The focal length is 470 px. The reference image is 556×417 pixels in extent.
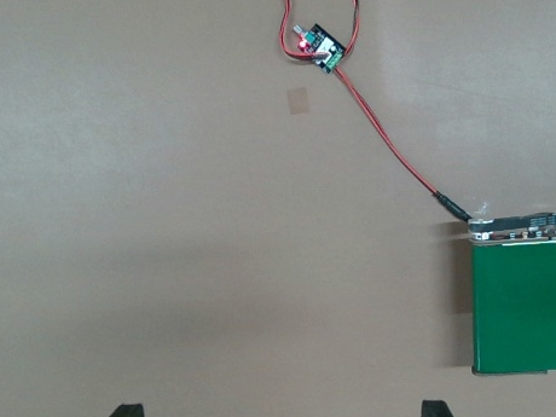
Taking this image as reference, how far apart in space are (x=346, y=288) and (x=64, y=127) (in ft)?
1.334

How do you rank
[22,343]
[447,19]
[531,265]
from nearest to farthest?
[531,265]
[447,19]
[22,343]

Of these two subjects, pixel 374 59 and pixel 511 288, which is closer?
pixel 511 288

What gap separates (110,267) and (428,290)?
410 millimetres

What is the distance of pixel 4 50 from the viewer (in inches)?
24.08

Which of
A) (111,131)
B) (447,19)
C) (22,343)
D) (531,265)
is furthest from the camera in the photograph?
(22,343)

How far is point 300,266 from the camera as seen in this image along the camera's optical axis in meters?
0.590

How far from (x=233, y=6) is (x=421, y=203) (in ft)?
1.062

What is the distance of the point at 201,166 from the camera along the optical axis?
59.5cm

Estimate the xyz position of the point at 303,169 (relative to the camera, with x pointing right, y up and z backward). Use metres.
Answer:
(0.033, 0.047, -0.578)

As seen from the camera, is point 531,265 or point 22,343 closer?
point 531,265

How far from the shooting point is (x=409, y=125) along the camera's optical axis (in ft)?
1.826

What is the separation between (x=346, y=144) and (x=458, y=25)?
187mm

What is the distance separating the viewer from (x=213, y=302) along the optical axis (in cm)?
60.9

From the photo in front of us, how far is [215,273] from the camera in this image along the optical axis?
60.5 centimetres

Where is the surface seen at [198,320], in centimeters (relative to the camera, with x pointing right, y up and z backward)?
(-10.3, -14.7, -61.4)

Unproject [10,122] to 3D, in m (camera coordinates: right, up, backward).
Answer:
(-0.335, 0.107, -0.621)

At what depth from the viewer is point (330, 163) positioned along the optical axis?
573 mm

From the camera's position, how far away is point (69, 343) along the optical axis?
2.104 ft

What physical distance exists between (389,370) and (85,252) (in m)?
0.425

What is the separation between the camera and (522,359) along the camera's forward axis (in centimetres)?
49.5

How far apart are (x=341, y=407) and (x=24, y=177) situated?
1.666 ft
